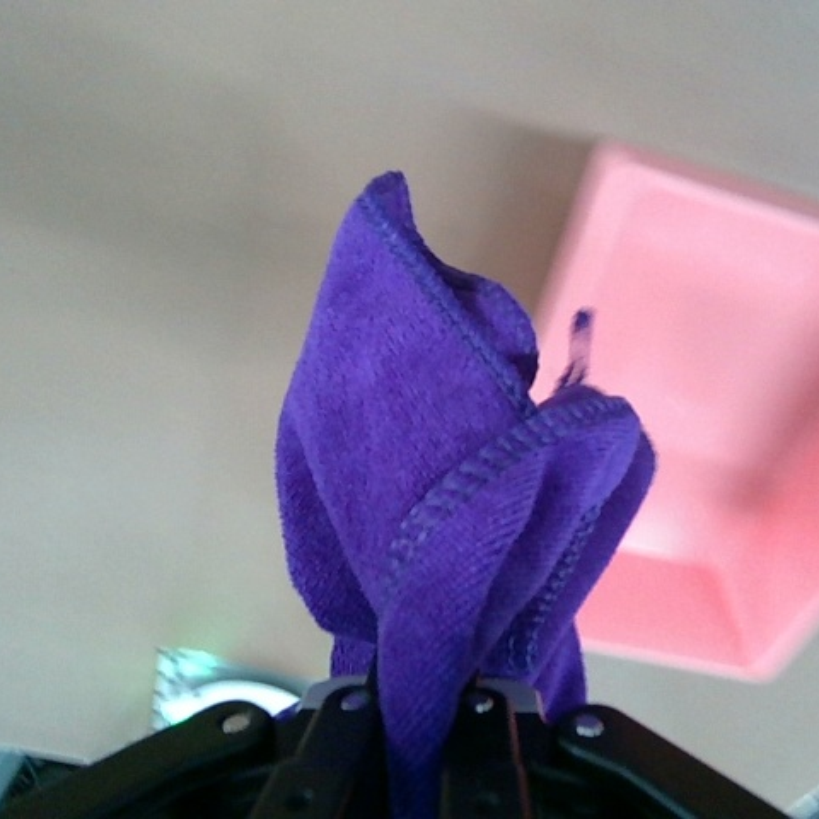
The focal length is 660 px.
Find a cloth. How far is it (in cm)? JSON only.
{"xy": [454, 512], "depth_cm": 11.4}
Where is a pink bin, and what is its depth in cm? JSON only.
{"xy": [814, 362], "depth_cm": 45.1}
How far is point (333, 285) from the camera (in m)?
0.150
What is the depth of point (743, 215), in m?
0.395
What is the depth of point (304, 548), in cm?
14.9
